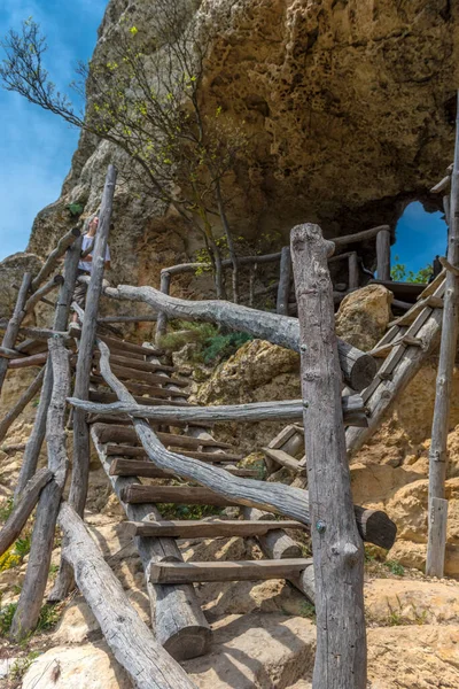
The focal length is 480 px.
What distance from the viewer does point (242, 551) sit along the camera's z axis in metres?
4.14

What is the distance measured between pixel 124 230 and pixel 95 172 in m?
2.28

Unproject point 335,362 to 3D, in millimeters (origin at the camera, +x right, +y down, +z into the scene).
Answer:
(491, 82, 2221)

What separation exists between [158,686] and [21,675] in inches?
57.3

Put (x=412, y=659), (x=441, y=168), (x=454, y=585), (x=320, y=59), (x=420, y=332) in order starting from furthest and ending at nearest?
(x=441, y=168) > (x=320, y=59) > (x=420, y=332) > (x=454, y=585) > (x=412, y=659)

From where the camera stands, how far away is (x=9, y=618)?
384cm

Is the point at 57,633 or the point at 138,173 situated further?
the point at 138,173

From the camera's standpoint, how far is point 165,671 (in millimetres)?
2168

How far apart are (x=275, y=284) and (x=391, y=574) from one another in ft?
23.3

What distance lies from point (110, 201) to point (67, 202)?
6.68m

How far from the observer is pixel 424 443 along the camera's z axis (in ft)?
18.1

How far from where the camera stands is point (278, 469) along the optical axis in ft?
18.5

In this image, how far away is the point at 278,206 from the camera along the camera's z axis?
11.6 meters

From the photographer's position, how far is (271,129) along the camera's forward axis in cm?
945

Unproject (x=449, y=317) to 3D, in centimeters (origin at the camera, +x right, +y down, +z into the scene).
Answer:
(236, -29, 516)

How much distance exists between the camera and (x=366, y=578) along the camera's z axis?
418 cm

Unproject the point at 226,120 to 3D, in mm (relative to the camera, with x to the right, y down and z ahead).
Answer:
(-58, -4526, 9688)

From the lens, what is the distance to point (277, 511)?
2539 millimetres

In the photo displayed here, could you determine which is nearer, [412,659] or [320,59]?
[412,659]

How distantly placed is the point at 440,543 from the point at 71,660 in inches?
131

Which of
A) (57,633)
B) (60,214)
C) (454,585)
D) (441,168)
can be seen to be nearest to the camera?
(57,633)

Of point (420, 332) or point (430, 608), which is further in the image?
point (420, 332)

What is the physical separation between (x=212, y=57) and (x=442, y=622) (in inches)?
365
